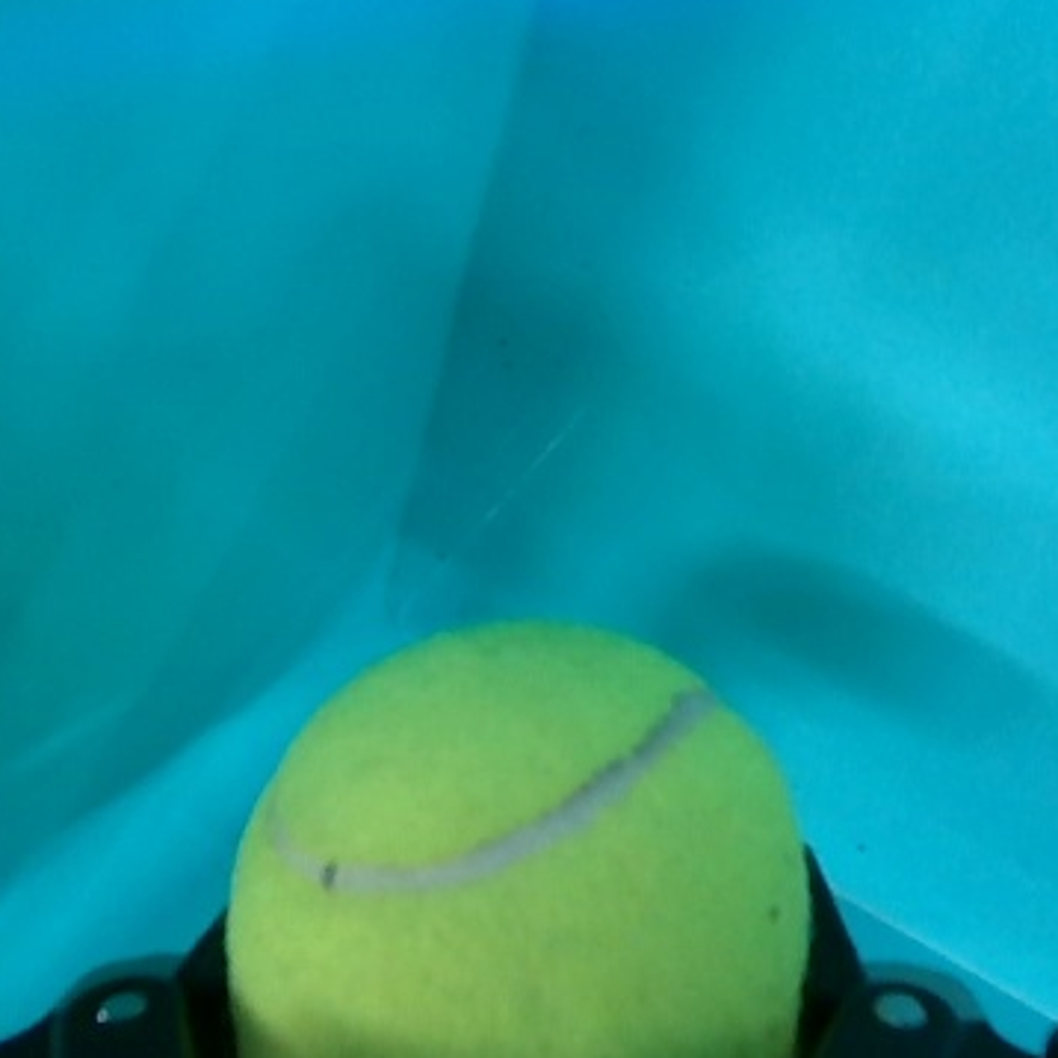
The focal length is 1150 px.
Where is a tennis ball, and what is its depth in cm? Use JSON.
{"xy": [518, 920], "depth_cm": 10.6}
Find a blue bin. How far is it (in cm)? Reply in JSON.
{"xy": [920, 246], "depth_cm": 13.7}
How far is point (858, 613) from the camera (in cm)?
17.1
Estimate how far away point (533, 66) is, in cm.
14.4
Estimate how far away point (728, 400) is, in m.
0.160
